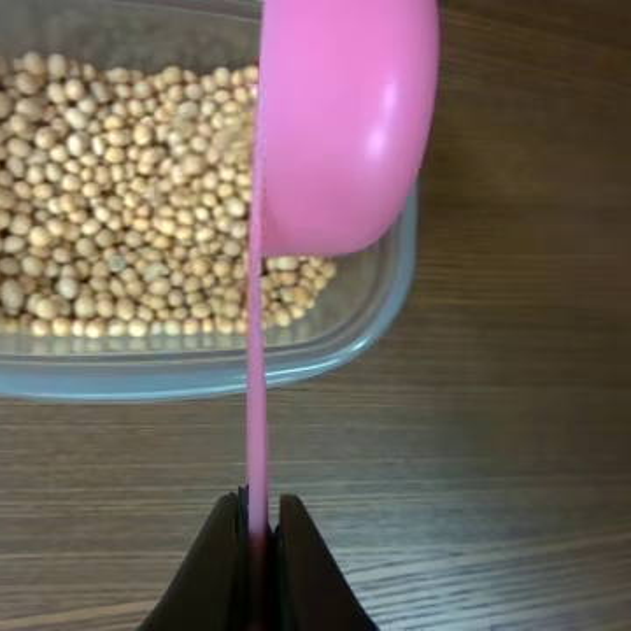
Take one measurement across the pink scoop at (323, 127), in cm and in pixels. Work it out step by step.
Real size ≈ 3.1 cm
Edge pixels: (258, 127), (428, 127)
Size in the image = 428 − 258 = 170 px
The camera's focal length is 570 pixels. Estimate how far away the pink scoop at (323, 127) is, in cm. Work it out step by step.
Distance from the camera = focal length × real size ÷ size in the image = 570 × 3.1 ÷ 170 = 10.4 cm
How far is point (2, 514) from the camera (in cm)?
21.7
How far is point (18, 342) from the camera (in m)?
0.166
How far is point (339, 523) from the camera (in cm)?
25.7
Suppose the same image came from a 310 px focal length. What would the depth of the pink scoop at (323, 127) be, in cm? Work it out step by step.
Distance from the camera = focal length × real size ÷ size in the image = 310 × 3.1 ÷ 170 = 5.7 cm
